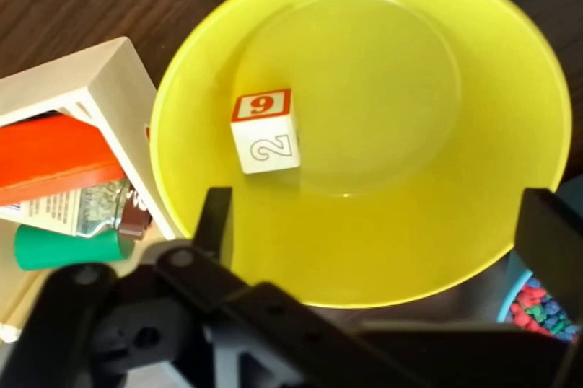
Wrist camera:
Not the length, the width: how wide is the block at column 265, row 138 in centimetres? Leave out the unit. 3.1
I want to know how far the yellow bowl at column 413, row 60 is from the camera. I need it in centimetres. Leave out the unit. 26.4
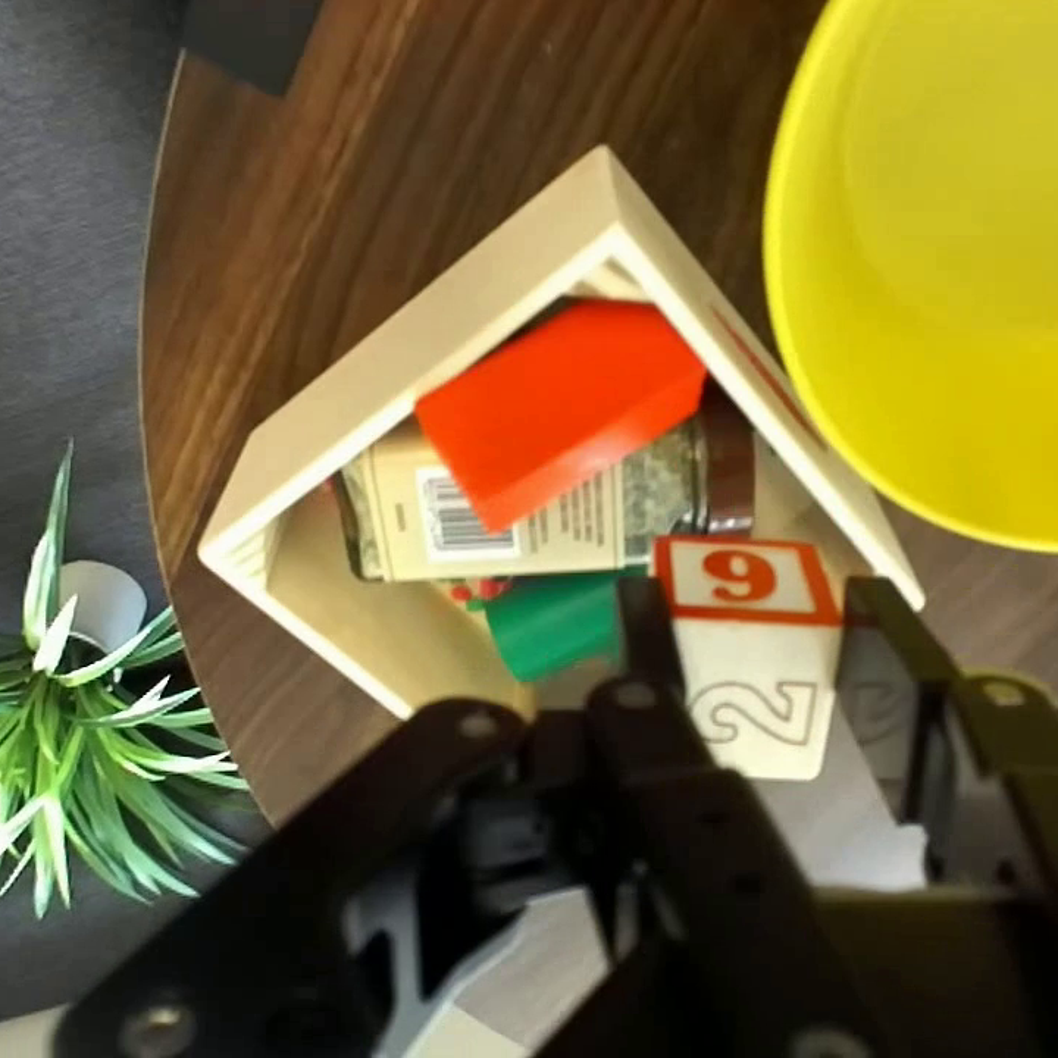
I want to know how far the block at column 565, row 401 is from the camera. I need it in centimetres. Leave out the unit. 23.8
